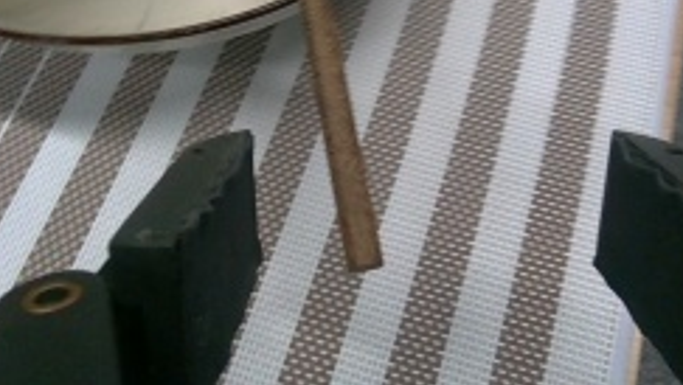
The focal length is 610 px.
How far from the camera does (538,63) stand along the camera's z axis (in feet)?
0.532

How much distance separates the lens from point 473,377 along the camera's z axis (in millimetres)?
139

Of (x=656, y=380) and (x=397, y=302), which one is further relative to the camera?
(x=656, y=380)

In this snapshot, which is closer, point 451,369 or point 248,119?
point 451,369

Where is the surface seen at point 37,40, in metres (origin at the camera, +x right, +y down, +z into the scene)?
(-0.066, -0.033, 0.133)

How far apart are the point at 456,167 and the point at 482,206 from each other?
0.039 feet

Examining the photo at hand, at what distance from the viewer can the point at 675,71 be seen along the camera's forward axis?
0.164 metres

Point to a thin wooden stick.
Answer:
(324, 40)

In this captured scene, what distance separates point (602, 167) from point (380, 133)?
0.188 feet

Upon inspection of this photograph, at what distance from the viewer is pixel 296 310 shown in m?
0.146

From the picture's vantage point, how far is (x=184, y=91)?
165mm

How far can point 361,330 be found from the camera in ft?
0.473

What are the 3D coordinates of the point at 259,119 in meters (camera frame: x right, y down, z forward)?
(-0.021, -0.019, 0.161)

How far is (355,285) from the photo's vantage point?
0.147 metres

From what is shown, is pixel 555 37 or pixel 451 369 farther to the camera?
pixel 555 37

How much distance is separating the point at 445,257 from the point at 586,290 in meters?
0.034

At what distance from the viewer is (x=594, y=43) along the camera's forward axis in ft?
0.534
